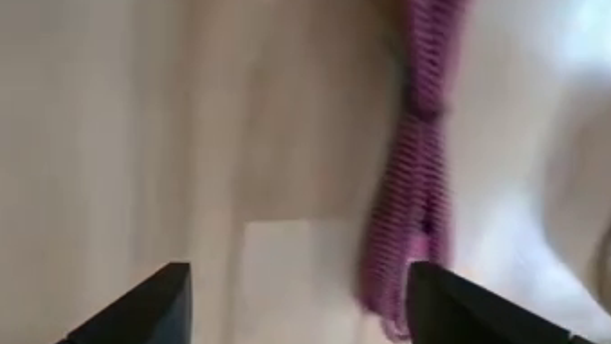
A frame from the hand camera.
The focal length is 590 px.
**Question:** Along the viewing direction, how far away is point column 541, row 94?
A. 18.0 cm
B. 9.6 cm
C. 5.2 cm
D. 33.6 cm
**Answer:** A.

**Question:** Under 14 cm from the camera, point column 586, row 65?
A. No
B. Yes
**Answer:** A.

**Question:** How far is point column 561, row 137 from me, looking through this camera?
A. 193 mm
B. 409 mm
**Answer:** A.

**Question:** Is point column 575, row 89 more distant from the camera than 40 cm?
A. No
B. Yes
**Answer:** A.

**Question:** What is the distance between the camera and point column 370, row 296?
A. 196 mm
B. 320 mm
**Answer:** A.

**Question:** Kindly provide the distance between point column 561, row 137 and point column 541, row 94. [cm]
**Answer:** 2.0 cm

